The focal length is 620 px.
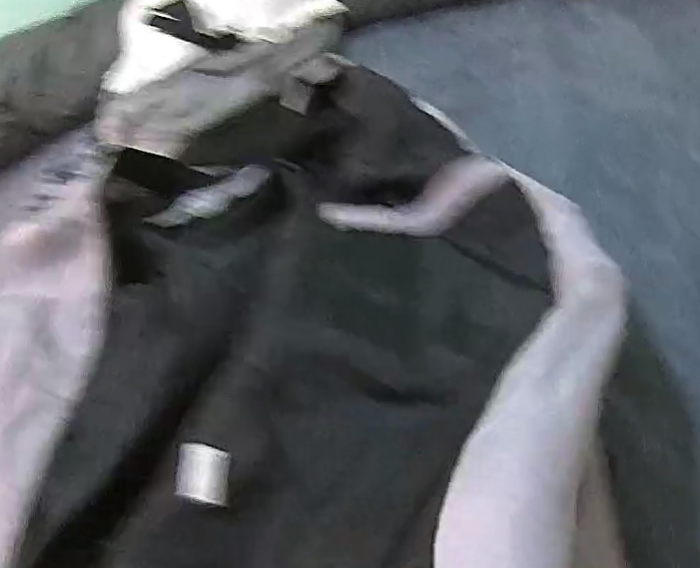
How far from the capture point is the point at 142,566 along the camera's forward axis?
258 mm

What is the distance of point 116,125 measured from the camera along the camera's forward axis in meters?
0.738

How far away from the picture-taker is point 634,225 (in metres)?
0.347

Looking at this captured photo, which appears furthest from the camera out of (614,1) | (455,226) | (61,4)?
(61,4)

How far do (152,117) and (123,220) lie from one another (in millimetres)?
277

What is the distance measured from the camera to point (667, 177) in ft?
1.229

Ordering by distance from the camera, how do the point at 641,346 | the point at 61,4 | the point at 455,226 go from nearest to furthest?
the point at 641,346 → the point at 455,226 → the point at 61,4

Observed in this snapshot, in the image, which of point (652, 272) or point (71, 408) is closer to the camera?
point (652, 272)

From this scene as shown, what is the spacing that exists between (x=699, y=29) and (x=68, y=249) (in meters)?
0.652

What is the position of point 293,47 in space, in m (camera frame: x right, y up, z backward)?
(-0.083, 0.308, -0.754)

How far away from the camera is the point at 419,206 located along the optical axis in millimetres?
371

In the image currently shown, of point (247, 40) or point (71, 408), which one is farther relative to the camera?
point (247, 40)

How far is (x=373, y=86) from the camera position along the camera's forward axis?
41.9 centimetres

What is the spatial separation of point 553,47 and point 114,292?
0.487 meters

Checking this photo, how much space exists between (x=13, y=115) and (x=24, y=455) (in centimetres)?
80.0

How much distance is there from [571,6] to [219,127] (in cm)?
44.1

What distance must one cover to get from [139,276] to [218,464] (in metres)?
0.246

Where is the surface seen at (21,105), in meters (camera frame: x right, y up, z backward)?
(-0.586, 0.343, -0.948)

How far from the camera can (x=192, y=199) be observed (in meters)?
0.542

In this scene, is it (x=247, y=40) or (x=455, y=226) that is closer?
(x=455, y=226)

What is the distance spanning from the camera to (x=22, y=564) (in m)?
0.307

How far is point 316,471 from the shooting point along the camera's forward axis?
28.0cm

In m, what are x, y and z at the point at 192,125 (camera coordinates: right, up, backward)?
(-0.187, 0.189, -0.688)
